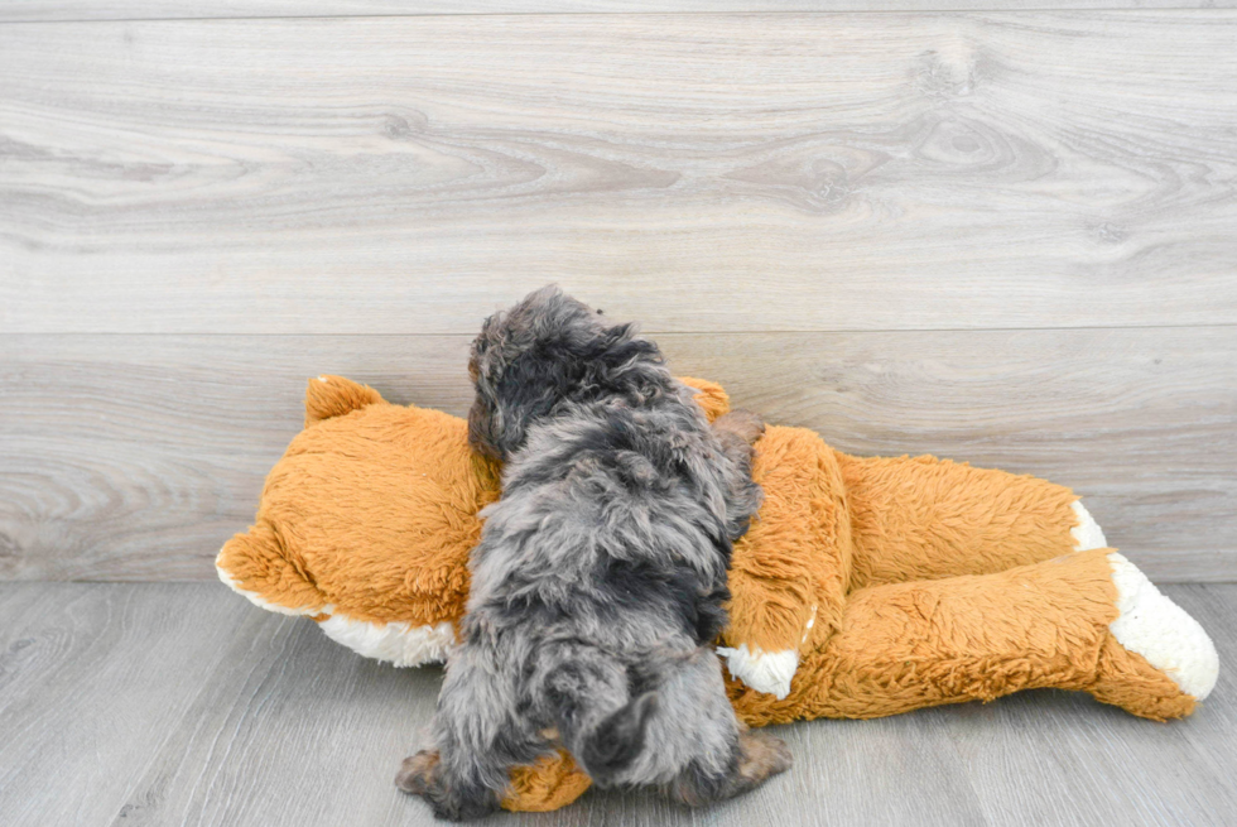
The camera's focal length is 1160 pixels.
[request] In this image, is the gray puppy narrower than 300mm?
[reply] Yep
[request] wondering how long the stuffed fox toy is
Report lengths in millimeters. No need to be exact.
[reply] Roughly 627mm
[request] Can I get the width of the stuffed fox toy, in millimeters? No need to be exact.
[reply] Roughly 189mm
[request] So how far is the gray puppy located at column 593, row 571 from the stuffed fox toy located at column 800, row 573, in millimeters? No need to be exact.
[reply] Roughly 147mm
